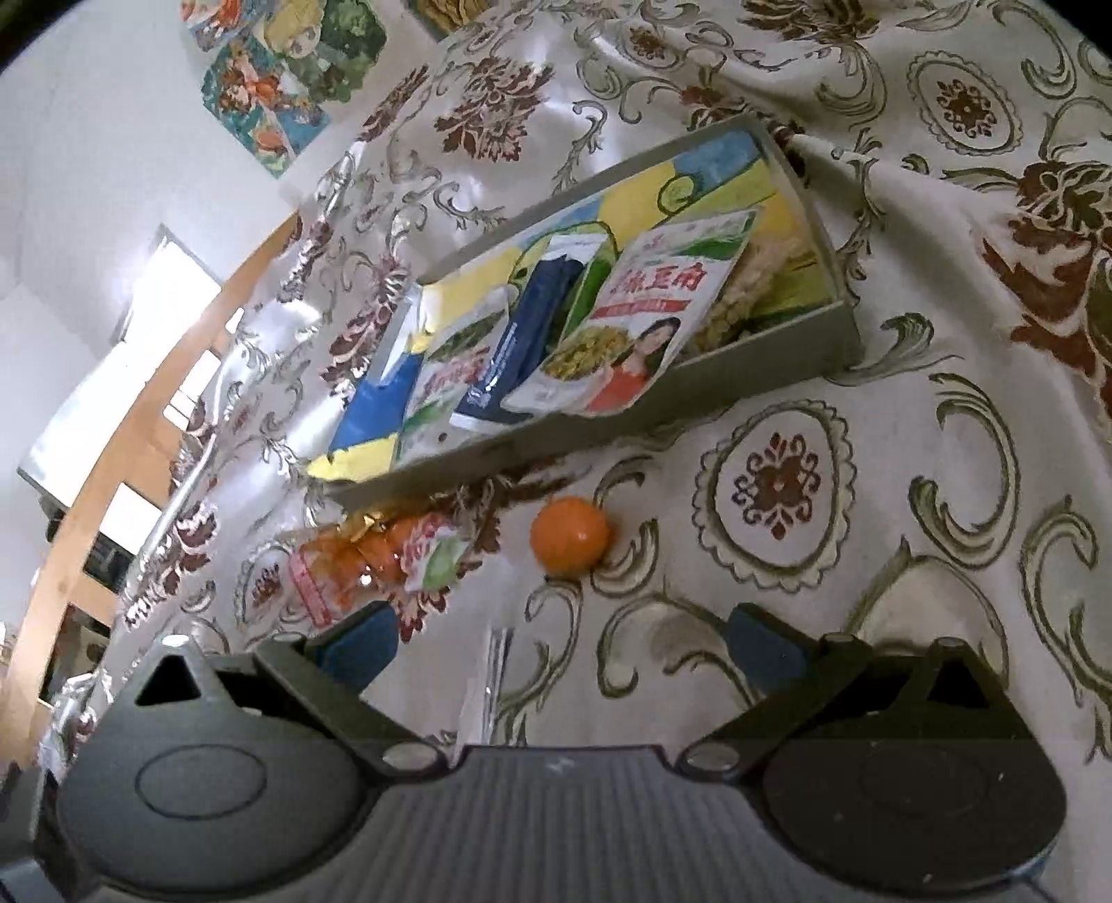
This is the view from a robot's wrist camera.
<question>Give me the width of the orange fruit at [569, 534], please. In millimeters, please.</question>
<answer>I'd estimate 35 mm.</answer>
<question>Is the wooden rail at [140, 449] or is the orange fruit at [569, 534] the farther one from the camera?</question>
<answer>The farther one is the wooden rail.</answer>
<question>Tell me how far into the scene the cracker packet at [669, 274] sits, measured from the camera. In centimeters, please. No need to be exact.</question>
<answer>Its depth is about 25 cm.</answer>
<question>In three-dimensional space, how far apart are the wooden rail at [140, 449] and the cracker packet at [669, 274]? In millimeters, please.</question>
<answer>approx 732 mm</answer>
